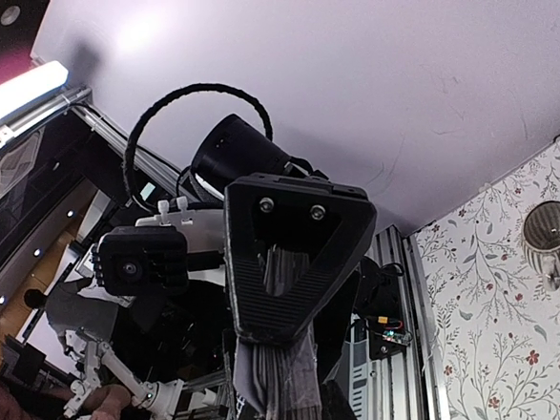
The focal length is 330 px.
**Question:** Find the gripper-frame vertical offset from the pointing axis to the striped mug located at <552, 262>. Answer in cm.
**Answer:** The gripper should go 8.6 cm down.

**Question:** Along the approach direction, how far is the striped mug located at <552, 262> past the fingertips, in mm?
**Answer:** 203 mm.

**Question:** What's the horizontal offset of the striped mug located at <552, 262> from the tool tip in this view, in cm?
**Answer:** Close to 32.5 cm to the right.

